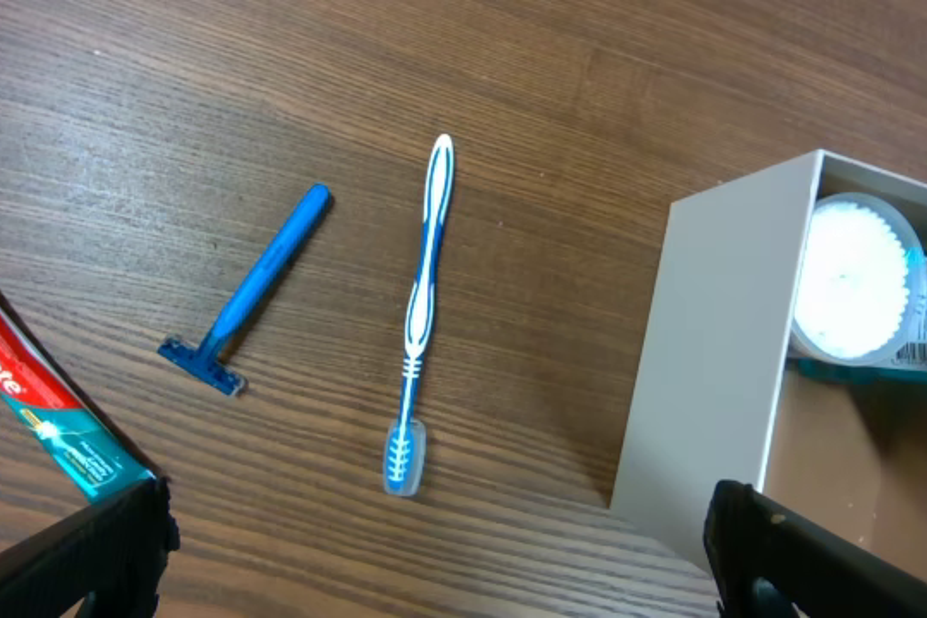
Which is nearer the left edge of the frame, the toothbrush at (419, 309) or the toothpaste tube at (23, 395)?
The toothpaste tube

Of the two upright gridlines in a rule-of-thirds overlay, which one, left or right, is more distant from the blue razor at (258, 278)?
Right

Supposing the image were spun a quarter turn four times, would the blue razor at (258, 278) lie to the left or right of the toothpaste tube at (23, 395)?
Right

